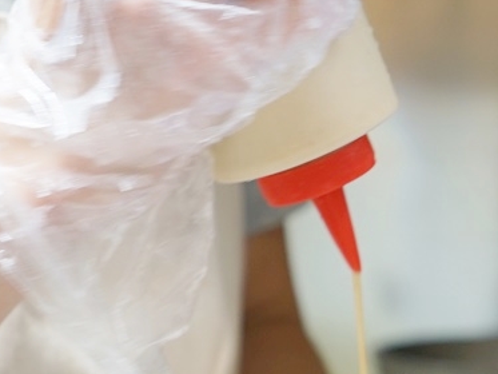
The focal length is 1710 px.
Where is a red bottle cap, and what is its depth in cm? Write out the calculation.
Position in the image: (325, 190)
Opposite edges: (315, 158), (355, 273)
Size in the image = √((355 - 315)² + (273 - 158)²) = 122 px
Real size ≈ 4.8 cm
Depth = focal length × real size / size in the image = 1710 × 4.8 / 122 = 67.3 cm
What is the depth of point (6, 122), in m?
0.640
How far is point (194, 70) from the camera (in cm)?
64.2
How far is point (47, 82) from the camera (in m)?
0.639
